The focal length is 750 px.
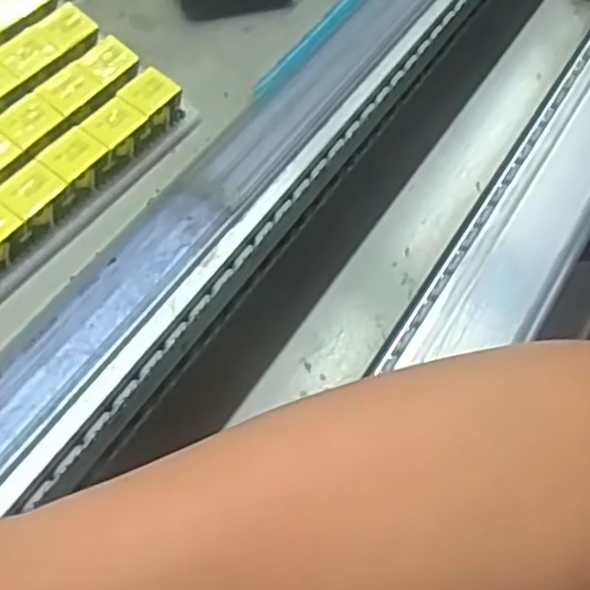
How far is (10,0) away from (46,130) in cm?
8.2

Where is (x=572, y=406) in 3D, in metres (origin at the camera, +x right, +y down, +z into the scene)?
(0.091, 0.036, 0.253)

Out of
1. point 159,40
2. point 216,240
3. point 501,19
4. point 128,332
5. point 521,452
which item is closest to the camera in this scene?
point 521,452

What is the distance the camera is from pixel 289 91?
0.435 meters

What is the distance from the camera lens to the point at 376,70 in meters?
0.462

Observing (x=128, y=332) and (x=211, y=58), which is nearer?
(x=128, y=332)

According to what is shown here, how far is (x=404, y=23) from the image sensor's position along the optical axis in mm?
489

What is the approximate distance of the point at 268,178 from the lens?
1.316 ft

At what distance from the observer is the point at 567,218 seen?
395 millimetres

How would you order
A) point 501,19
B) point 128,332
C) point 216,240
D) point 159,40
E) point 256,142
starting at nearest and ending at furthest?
point 128,332 < point 216,240 < point 256,142 < point 159,40 < point 501,19

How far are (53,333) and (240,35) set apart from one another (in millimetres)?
236

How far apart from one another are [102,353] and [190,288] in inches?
2.10

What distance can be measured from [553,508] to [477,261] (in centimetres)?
16.0

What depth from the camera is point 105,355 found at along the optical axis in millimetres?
331

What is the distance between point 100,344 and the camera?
1.096 feet

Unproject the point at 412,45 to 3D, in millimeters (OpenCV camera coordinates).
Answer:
(75, -160, 485)

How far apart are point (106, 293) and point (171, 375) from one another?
0.056 meters

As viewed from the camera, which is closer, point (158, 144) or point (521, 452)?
point (521, 452)

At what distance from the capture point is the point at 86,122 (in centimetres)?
36.4

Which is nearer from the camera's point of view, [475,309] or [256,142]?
[475,309]

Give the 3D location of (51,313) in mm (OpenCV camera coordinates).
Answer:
(-109, 8, 333)

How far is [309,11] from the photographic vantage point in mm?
476

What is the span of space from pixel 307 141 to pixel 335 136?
2.0 centimetres
